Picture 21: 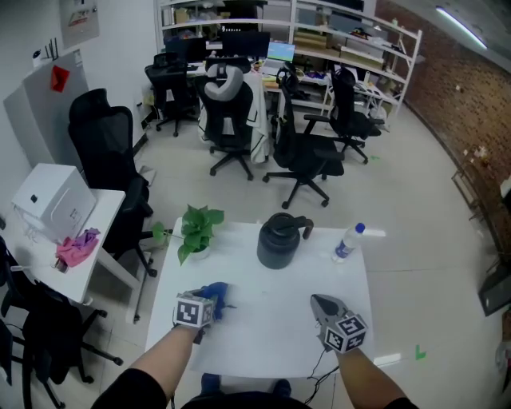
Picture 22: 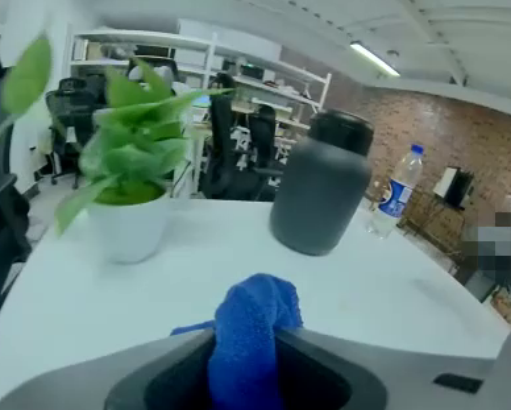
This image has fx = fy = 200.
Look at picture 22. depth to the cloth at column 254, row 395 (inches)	2.7
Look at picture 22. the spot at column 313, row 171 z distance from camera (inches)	10.4
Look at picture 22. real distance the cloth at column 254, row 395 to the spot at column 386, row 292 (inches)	11.9
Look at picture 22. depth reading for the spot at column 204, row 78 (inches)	97.0
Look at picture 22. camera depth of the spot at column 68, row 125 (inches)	54.6
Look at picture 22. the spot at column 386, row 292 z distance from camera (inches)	10.9
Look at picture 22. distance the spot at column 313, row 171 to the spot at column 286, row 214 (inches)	3.0
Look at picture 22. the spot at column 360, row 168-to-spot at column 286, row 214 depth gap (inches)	1.6
